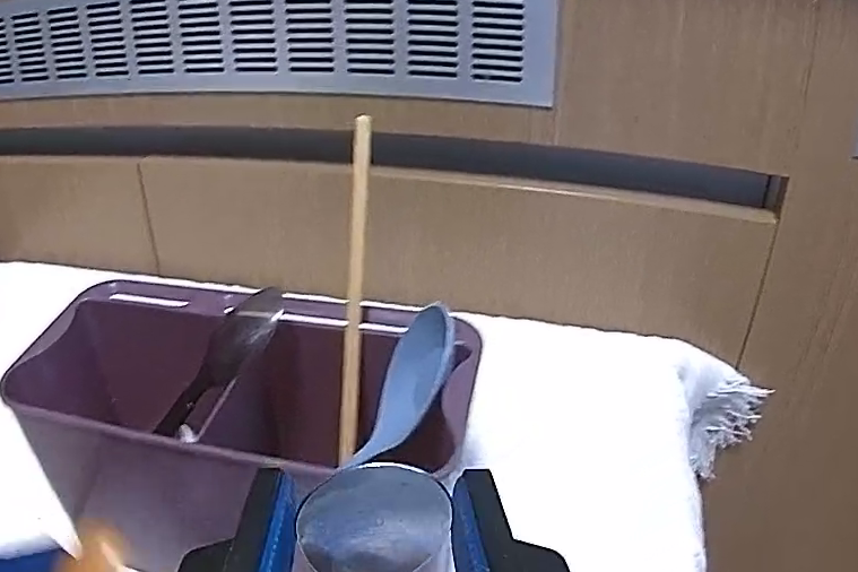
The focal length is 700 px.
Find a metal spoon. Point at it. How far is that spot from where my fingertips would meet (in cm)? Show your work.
Where the fingertips would meet: pixel (377, 500), depth: about 12.9 cm
Metal spoon: pixel (248, 329), depth: about 29.2 cm
Forward = object depth - fingertip depth = 29.2 - 12.9 = 16.3 cm
Right of the fingertips: about -5.3 cm
Down from the fingertips: about -2.8 cm
Straight-line distance = sqrt(forward^2 + right^2 + down^2) = sqrt(16.3^2 + (-5.3)^2 + (-2.8)^2) = 17.4 cm
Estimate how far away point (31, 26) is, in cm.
44.2
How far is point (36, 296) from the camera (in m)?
0.512
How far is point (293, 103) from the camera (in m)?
0.430
